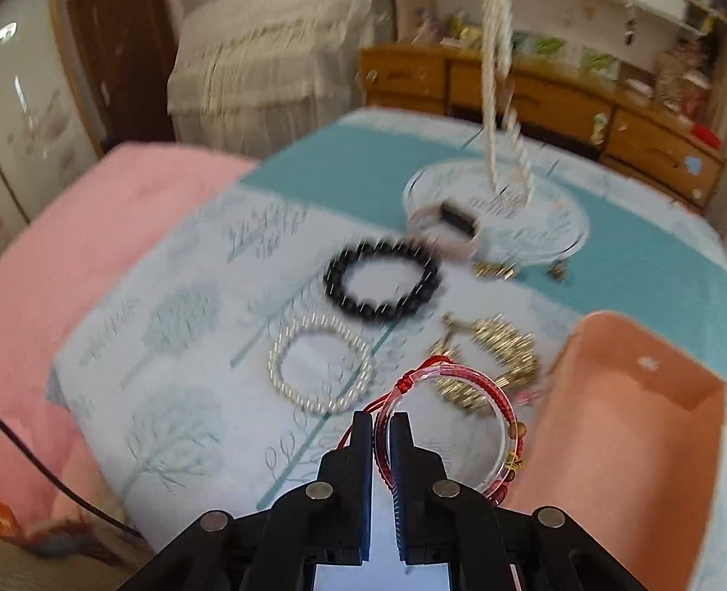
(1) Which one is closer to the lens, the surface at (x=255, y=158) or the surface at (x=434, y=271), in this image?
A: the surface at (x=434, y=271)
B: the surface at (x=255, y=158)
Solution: A
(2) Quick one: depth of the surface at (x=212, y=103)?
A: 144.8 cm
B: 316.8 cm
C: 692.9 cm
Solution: A
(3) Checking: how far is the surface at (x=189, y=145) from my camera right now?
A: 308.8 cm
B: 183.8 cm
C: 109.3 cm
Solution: B
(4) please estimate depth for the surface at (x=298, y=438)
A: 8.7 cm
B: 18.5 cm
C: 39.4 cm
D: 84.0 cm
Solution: B
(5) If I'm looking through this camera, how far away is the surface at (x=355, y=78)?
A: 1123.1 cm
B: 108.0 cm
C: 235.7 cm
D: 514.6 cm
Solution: B
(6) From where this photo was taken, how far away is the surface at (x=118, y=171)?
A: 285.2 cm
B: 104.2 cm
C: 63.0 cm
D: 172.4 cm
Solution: B
